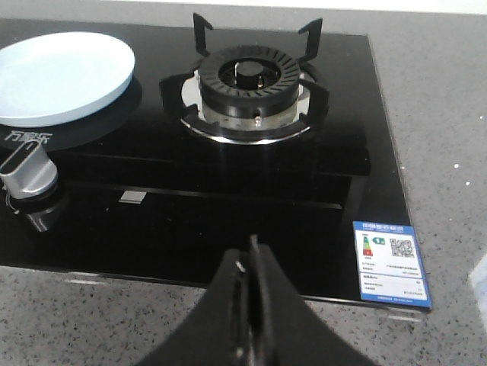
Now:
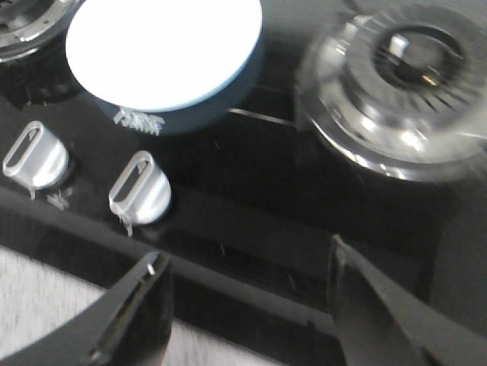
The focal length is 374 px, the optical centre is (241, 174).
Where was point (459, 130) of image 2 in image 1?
[285, 113]
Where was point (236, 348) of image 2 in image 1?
[119, 281]
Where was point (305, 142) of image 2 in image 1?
[176, 135]
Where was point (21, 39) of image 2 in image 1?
out of view
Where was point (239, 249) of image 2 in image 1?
[121, 209]
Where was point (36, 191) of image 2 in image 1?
out of view
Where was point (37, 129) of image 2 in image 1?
out of view
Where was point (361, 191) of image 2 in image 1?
[221, 159]
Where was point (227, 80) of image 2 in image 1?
[109, 99]
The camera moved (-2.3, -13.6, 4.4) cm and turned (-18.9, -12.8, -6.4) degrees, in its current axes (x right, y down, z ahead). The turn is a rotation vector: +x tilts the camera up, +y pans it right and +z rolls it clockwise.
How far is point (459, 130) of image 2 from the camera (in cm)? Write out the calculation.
In image 1: (285, 113)
Lens distortion: small
Corrected for the turn = (285, 113) rotated by (18.9, 12.8, 6.4) degrees = (401, -23)
Disparity in y = -23 - 130 = -153 px
Pixels from centre = -23 - 174 = -197 px
Depth = (focal length · move down - pixels from centre · move ahead) / disparity = (374 · (-13.6) - (-197) · 4.4) / (-153) = (-5086.4 - (-866.8)) / (-153) = -4219.6 / (-153) = 27.6 cm
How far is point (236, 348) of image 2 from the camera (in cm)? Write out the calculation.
In image 1: (119, 281)
Lens distortion: small
Corrected for the turn = (119, 281) rotated by (18.9, 12.8, 6.4) degrees = (206, 144)
Disparity in y = 144 - 348 = -204 px
Pixels from centre = 144 - 174 = -30 px
Depth = (focal length · move down - pixels from centre · move ahead) / disparity = (374 · (-13.6) - (-30) · 4.4) / (-204) = (-5086.4 - (-132)) / (-204) = -4954.4 / (-204) = 24.3 cm
